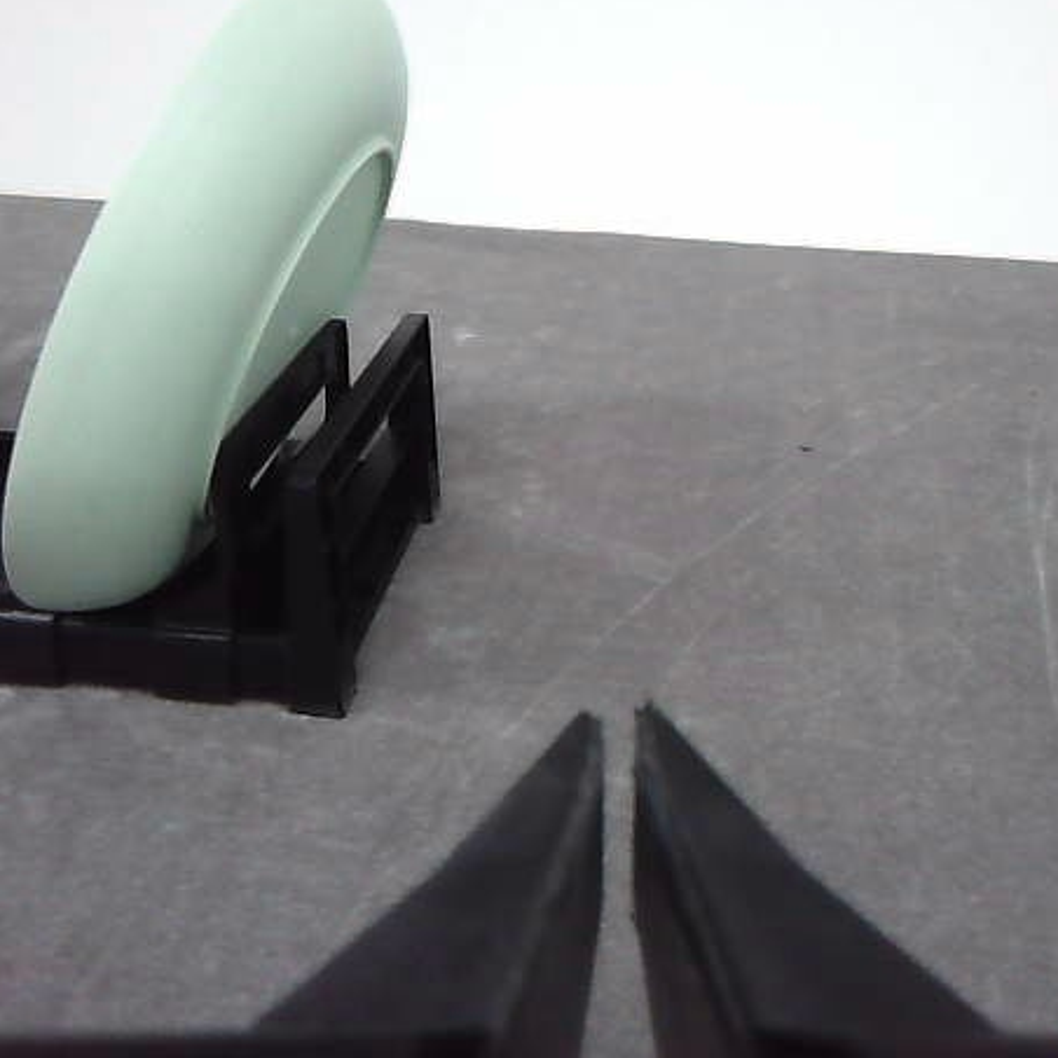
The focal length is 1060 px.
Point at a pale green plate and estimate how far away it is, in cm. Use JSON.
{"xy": [230, 239], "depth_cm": 22.5}
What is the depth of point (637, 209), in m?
0.69
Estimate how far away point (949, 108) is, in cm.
64.7
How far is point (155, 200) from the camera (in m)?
0.21
